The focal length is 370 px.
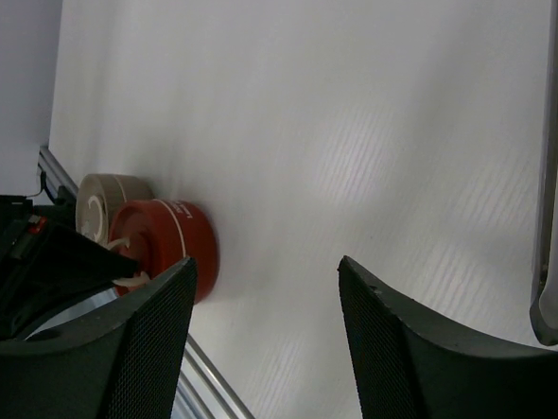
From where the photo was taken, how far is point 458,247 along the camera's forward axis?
8.15 inches

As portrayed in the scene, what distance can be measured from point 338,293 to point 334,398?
0.258 ft

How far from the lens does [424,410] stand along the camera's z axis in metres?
0.066

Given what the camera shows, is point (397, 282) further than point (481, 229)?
Yes

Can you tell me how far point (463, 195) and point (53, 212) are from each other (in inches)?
25.35

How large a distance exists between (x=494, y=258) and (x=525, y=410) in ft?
0.558

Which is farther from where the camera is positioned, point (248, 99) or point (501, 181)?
point (248, 99)

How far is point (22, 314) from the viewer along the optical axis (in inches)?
10.56

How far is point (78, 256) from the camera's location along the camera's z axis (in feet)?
0.998

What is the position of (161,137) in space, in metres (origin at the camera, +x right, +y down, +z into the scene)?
(-0.142, -0.086, 0.444)

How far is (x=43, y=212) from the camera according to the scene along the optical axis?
61.4 centimetres

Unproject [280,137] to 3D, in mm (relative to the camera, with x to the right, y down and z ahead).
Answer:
(1, -59, 304)

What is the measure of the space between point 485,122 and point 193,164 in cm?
28.2

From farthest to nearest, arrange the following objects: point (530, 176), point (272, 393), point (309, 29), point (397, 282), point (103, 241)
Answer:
point (103, 241), point (272, 393), point (309, 29), point (397, 282), point (530, 176)

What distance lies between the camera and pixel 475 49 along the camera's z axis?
199 mm

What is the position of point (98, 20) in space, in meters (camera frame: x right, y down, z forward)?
(-0.286, -0.300, 0.583)

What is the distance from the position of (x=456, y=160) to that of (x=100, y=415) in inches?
8.02

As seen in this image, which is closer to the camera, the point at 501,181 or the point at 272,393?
the point at 501,181

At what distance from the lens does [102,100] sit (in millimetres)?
577

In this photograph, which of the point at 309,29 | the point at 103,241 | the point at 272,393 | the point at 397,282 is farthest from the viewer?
the point at 103,241

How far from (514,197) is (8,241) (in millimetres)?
339

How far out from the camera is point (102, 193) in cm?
42.2

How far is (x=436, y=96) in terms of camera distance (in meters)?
0.215
